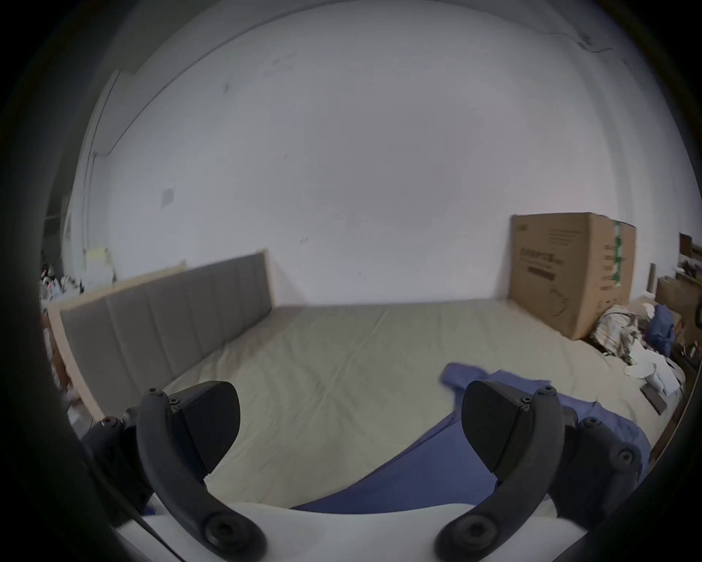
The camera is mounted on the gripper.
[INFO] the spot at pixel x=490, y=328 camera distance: 73.0 cm.
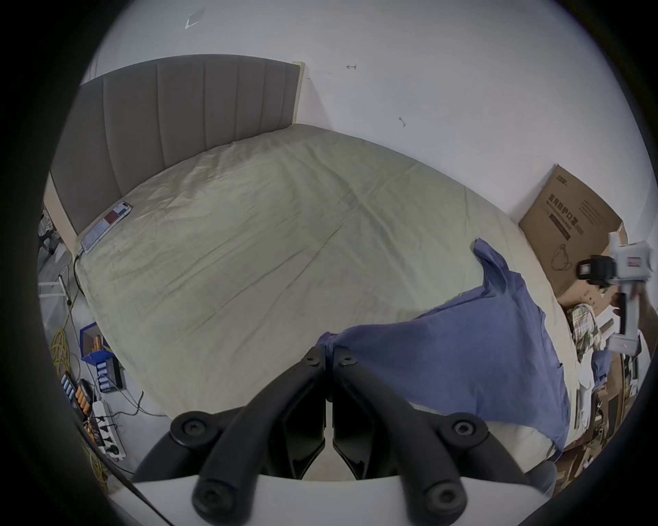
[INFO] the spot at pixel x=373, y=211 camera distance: 39.8 cm.
